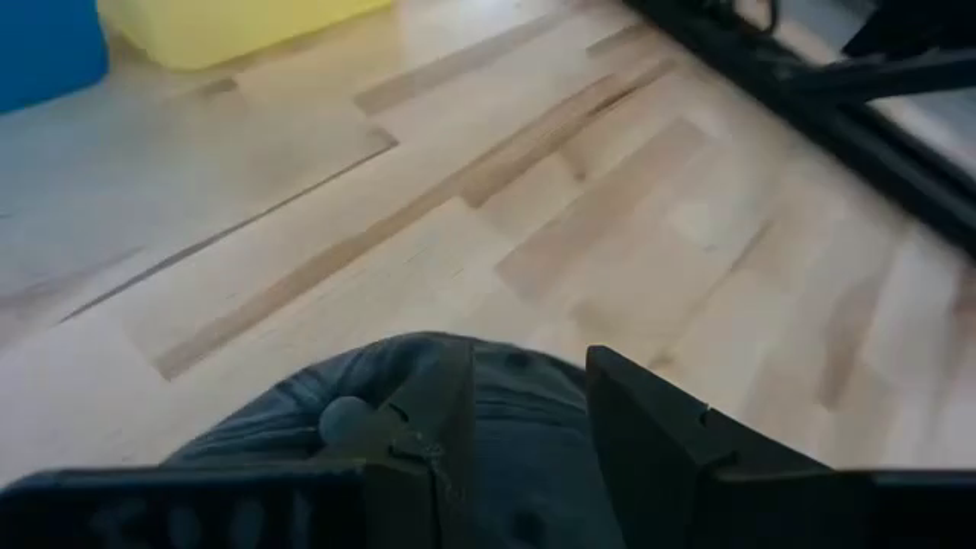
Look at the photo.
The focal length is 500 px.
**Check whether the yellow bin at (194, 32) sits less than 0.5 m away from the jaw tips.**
yes

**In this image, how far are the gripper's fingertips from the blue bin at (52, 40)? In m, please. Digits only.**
0.258

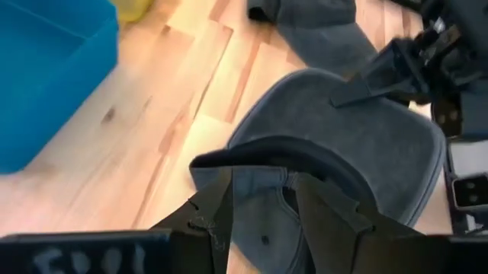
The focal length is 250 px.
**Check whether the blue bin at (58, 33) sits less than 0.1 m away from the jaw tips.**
no

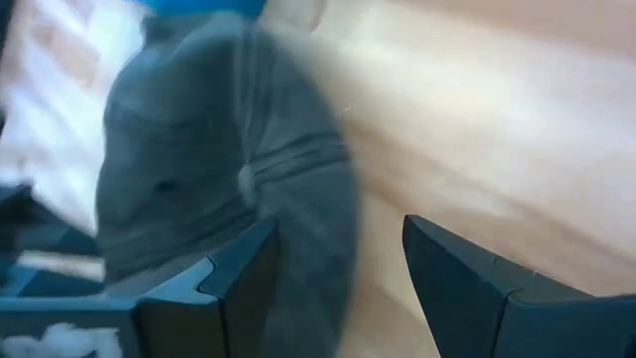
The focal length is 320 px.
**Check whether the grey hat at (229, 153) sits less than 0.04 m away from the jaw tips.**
no

